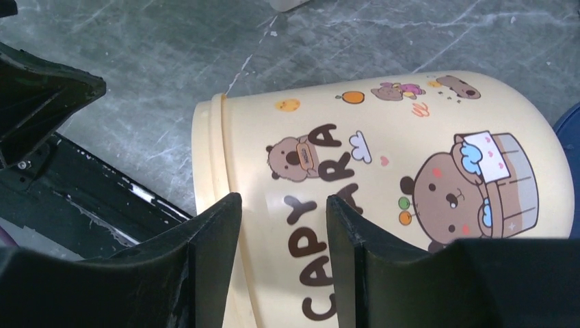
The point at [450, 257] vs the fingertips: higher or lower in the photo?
Lower.
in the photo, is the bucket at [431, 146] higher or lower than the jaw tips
Higher.
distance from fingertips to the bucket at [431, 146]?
0.090 m.
